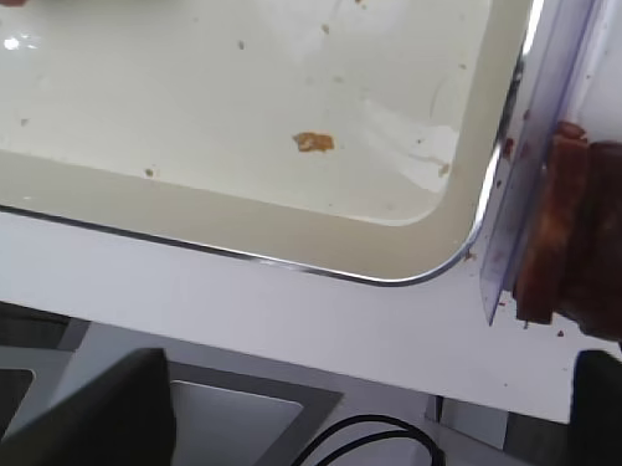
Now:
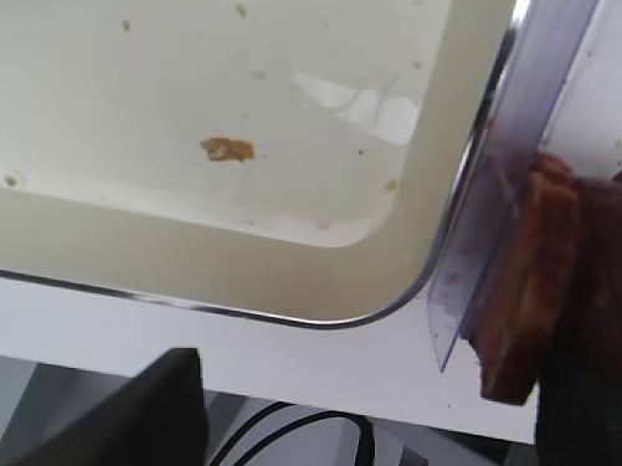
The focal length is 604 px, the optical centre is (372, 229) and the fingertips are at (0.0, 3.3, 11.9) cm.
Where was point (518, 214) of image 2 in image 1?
[545, 169]
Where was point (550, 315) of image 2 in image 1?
[564, 231]
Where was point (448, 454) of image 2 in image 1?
out of view
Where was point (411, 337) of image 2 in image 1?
[467, 311]
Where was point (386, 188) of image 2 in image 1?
[441, 172]
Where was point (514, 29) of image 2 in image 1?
[533, 20]
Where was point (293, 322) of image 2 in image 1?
[364, 280]
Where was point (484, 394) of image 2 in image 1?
[518, 315]
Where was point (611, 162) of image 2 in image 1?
out of view
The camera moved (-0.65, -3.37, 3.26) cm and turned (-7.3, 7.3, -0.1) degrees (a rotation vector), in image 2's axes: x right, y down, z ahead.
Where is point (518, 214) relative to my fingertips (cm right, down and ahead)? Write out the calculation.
In image 1: (545, 169)
Lens distortion: small
Without the rotation = (545, 169) rotated by (7.3, -7.3, 0.1) degrees = (467, 93)
Disparity in y = 93 − 214 = -121 px
Pixels from centre = 93 − 229 = -136 px
Depth = (focal length × move down − pixels from centre × move ahead) ÷ disparity = (604 × (-3.37) − (-136) × 3.26) ÷ (-121) = (-2035.48 − (-443.36)) ÷ (-121) = -1592.12 ÷ (-121) = 13.2 cm
Right of the camera = (x − centre x) × depth ÷ focal length = (518 − 372) × 13.2 ÷ 604 = 3.2 cm
Down from the camera = (y − centre y) × depth ÷ focal length = (214 − 229) × 13.2 ÷ 604 = -0.3 cm
Offset = (right, down, depth) − fingertips = (3.2, -0.3, 13.2) − (0.0, 3.3, 11.9) = (3.2, -3.6, 1.3) cm
Between the fingers? no
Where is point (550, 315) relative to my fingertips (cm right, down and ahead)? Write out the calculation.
In image 1: (564, 231)
Lens distortion: small
Without the rotation = (564, 231) rotated by (7.3, -7.3, 0.1) degrees = (483, 155)
Disparity in y = 155 − 315 = -160 px
Pixels from centre = 155 − 229 = -74 px
Depth = (focal length × move down − pixels from centre × move ahead) ÷ disparity = (604 × (-3.37) − (-74) × 3.26) ÷ (-160) = (-2035.48 − (-241.24)) ÷ (-160) = -1794.24 ÷ (-160) = 11.2 cm
Right of the camera = (x − centre x) × depth ÷ focal length = (550 − 372) × 11.2 ÷ 604 = 3.3 cm
Down from the camera = (y − centre y) × depth ÷ focal length = (315 − 229) × 11.2 ÷ 604 = 1.6 cm
Offset = (right, down, depth) − fingertips = (3.3, 1.6, 11.2) − (0.0, 3.3, 11.9) = (3.3, -1.7, -0.7) cm
Between the fingers? no
